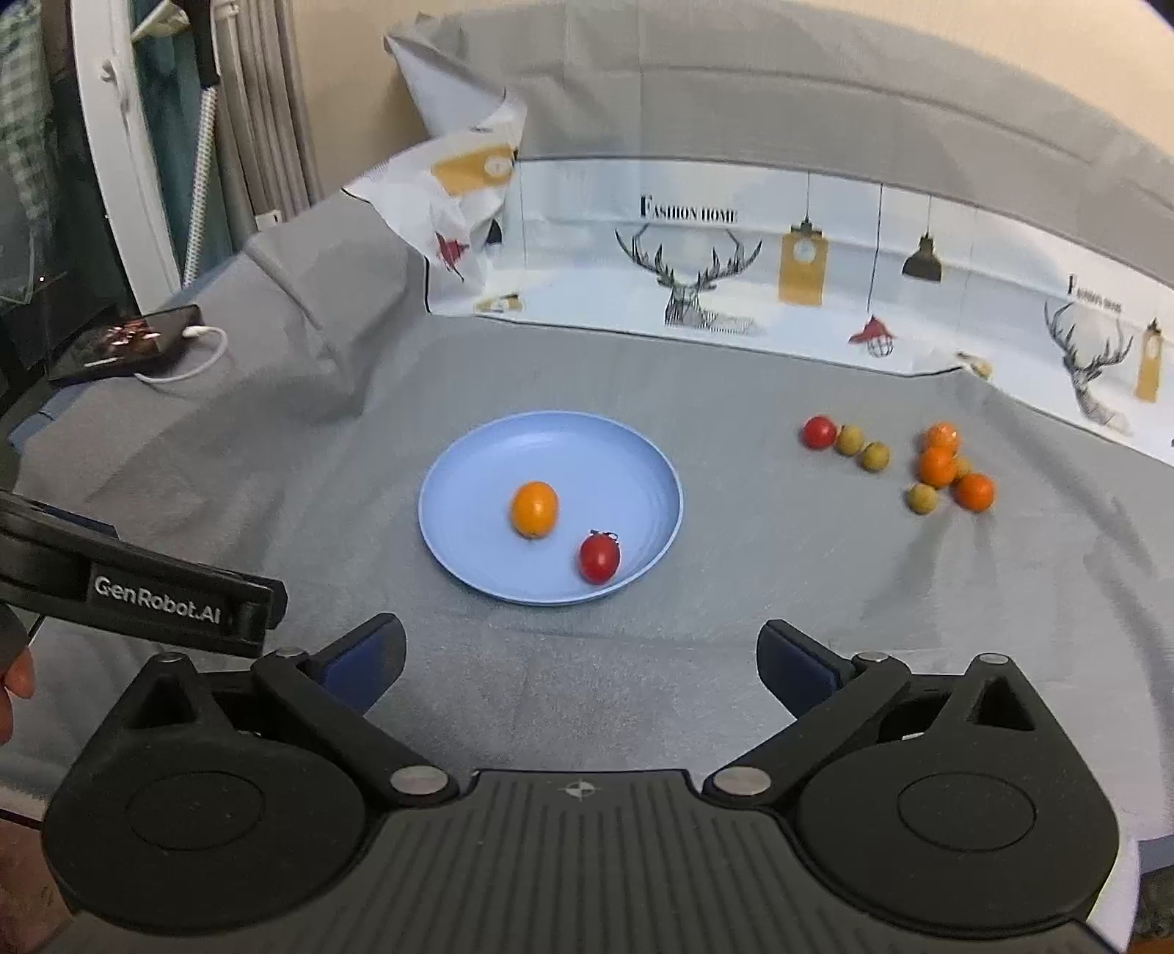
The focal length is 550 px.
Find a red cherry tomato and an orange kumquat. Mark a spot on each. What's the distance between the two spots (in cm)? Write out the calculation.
Red cherry tomato: at (599, 556), depth ~ 35.9 cm
Orange kumquat: at (534, 508), depth ~ 38.5 cm
Difference across the image ~ 5.4 cm
Depth difference = 38.5 - 35.9 = 2.6 cm
Distance = sqrt(difference across the image**2 + depth difference**2) = sqrt(5.4**2 + 2.6**2) = 6.0 cm
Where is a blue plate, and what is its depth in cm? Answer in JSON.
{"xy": [485, 456], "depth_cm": 45.0}
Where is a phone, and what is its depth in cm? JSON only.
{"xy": [125, 342], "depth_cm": 31.6}
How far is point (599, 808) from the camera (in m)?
0.05
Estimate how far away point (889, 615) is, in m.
0.33
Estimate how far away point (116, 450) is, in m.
0.27
